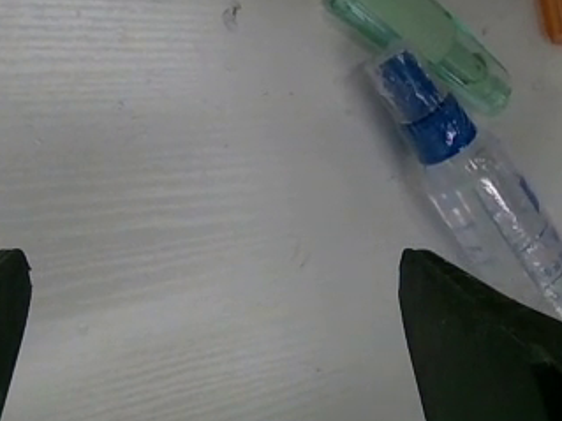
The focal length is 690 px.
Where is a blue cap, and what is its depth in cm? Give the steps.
Pixel: (439, 131)
Opposite edges: (393, 55), (454, 154)
Size in pixels = sqrt((454 - 393)**2 + (154 - 55)**2) = 116 px
Physical size ~ 4.0 cm
Depth = focal length * physical size / size in pixels = 690 * 4.0 / 116 = 23.8 cm
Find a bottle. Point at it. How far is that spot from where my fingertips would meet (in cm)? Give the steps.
Where the fingertips would meet: at (208, 264), depth ~ 14.9 cm
Bottle: at (515, 249), depth ~ 24.3 cm
Ahead = object depth - fingertip depth = 24.3 - 14.9 = 9.4 cm
Right of the fingertips ~ 10.5 cm
Down from the fingertips ~ 0.5 cm
Distance = sqrt(ahead**2 + right**2 + down**2) = sqrt(9.4**2 + 10.5**2 + 0.5**2) = 14.1 cm
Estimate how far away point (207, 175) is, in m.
0.226
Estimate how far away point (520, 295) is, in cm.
25.2
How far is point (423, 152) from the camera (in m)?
0.241
